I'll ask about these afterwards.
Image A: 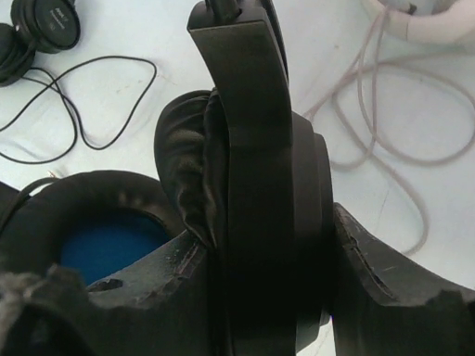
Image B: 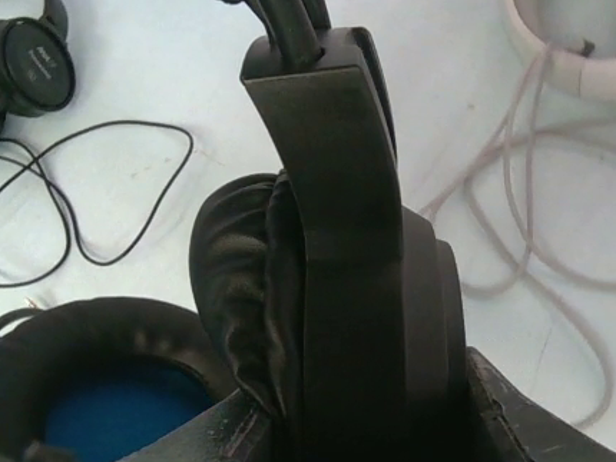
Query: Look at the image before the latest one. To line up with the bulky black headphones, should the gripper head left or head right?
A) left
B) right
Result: A
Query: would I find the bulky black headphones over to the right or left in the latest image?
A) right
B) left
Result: B
